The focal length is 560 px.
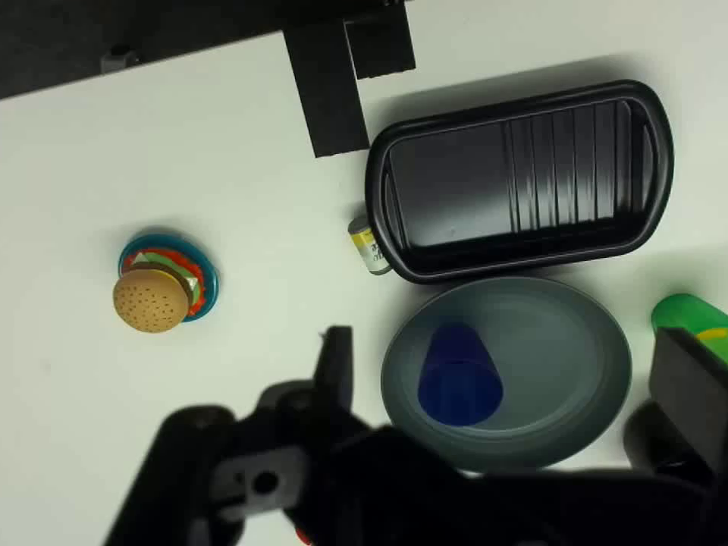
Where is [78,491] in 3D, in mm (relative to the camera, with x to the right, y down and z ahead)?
(-369, 284, 742)

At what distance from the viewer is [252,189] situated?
0.526 metres

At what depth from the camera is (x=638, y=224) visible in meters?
0.489

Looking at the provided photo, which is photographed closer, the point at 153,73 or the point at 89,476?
the point at 153,73

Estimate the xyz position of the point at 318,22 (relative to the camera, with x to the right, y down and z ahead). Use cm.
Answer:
(-3.7, -20.5, 45.7)

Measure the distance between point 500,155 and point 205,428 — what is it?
431 millimetres

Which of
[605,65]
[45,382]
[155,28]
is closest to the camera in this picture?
[605,65]

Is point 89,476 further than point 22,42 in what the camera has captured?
No

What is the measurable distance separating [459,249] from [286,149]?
0.187 m

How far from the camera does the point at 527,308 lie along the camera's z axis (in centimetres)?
55.4

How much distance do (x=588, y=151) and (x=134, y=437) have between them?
1.977ft

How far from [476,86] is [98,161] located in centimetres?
34.9

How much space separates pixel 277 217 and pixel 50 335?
30.0 cm

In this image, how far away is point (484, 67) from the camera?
18.01 inches

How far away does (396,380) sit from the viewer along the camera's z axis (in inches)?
22.92

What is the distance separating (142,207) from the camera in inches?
21.41

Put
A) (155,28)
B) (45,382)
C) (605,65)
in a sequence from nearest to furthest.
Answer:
(605,65), (45,382), (155,28)

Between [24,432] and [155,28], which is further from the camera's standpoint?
[155,28]

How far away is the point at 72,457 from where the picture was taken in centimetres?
71.3

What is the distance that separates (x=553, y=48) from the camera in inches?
17.51

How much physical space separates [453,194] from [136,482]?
44.5cm

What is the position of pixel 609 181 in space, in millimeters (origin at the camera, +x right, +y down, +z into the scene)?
(221, -82, 489)

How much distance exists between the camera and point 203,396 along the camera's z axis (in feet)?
2.128
